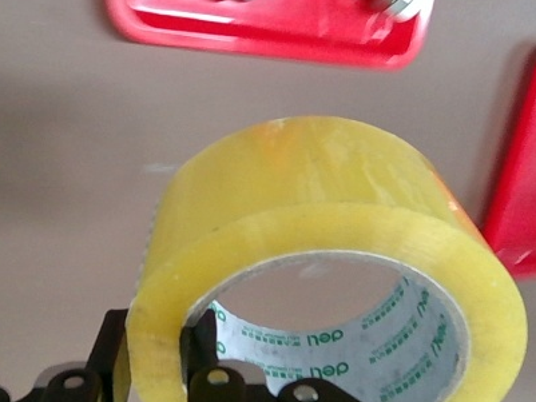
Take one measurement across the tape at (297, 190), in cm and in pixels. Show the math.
True span ≈ 9.4 cm
Edges: (142, 270), (516, 289)
Span in pixels = √((516 − 142)² + (289 − 270)²) = 374 px
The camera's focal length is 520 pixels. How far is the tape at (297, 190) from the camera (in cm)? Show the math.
Depth = focal length × true span / span in pixels = 520 × 9.4 / 374 = 13.1 cm
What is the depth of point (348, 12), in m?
0.517
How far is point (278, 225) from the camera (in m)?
0.121
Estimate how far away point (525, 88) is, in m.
0.653
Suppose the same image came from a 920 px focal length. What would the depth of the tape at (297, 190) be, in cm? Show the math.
Depth = focal length × true span / span in pixels = 920 × 9.4 / 374 = 23.1 cm
